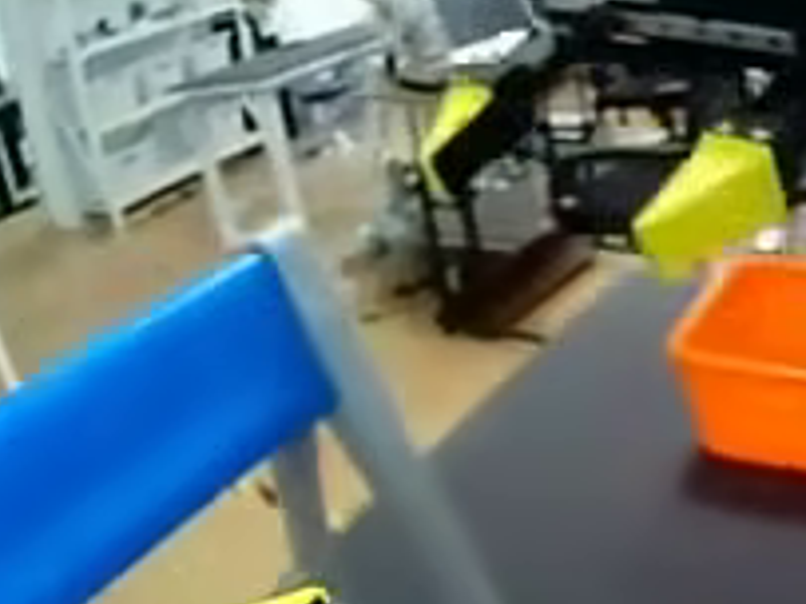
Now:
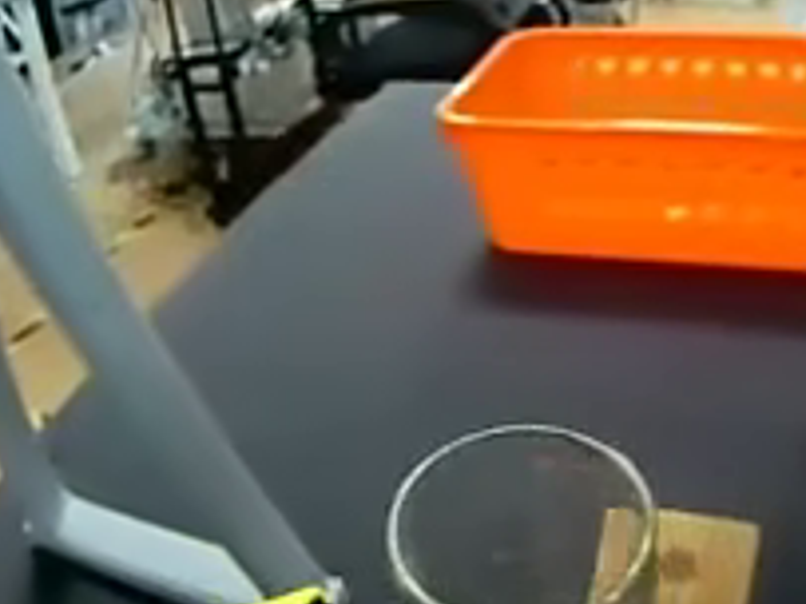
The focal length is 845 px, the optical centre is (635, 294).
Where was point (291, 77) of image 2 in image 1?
[526, 196]
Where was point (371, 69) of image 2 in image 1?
[604, 204]
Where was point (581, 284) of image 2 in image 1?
[771, 488]
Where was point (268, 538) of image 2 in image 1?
out of view
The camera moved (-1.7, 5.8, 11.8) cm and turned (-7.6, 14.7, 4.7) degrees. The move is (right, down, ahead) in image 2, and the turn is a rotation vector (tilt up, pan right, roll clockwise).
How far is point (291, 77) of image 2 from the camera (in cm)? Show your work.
Same point in image 1: (526, 196)
Lens distortion: too large to triangulate
Depth by eye ≈ 237.6 cm
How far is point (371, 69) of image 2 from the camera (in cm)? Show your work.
Same point in image 1: (604, 204)
Lens distortion: too large to triangulate
Depth by eye ≈ 162.1 cm
